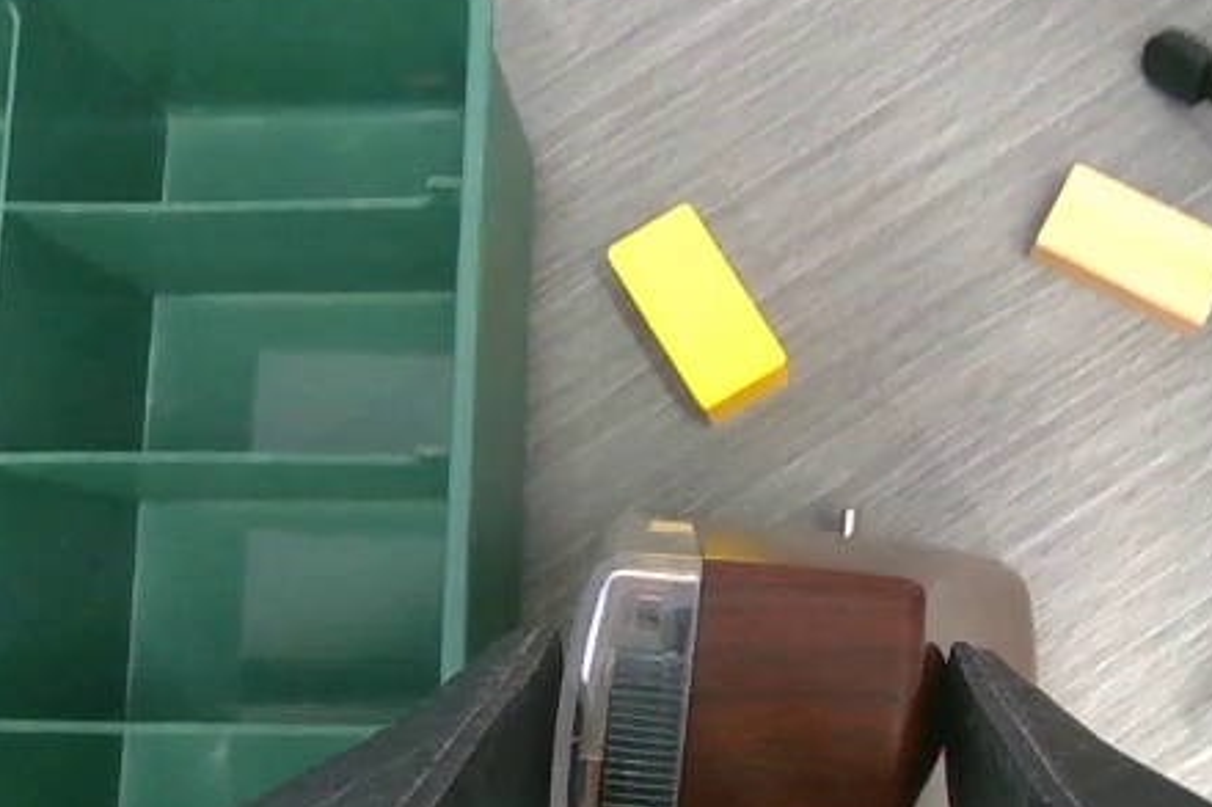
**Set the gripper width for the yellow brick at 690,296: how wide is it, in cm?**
2.6cm

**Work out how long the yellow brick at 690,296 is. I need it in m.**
0.054m

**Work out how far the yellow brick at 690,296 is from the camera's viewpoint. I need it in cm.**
30.9cm

